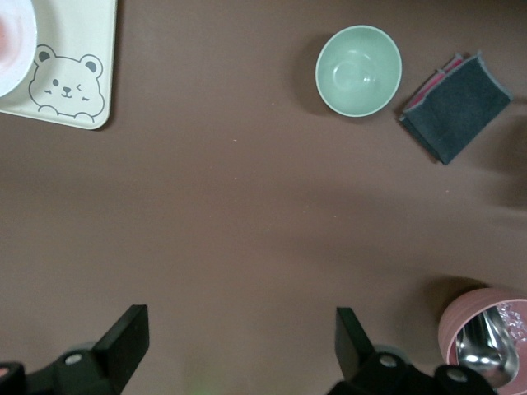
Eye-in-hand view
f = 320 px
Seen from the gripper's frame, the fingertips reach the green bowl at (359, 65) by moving 156 millimeters to the right, 223 millimeters up and 341 millimeters forward.
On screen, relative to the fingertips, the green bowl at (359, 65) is higher.
